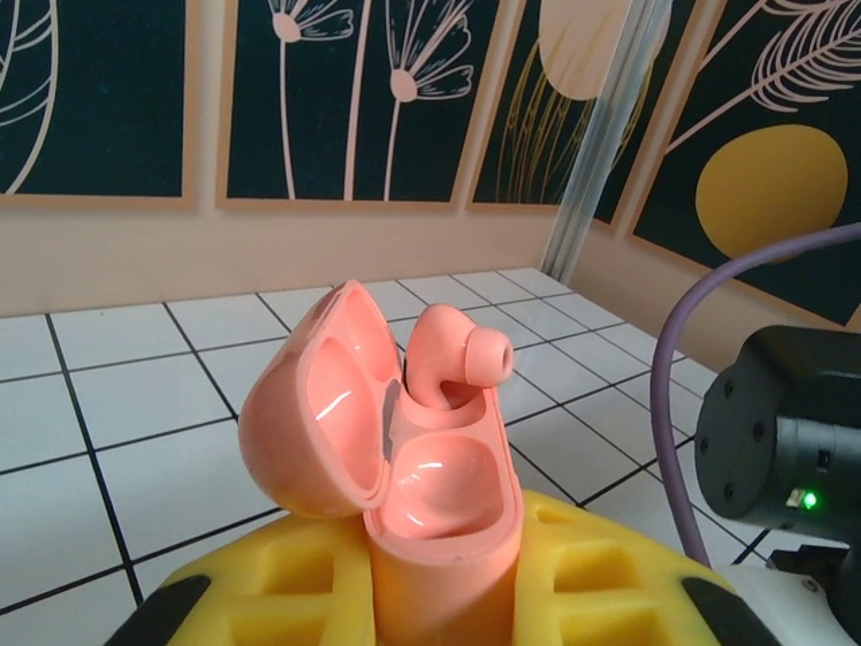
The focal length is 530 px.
the salmon-pink earbud is the destination; in depth from the camera, the lid goes farther
the on-screen vertical direction for getting the lid to the salmon-pink earbud is up
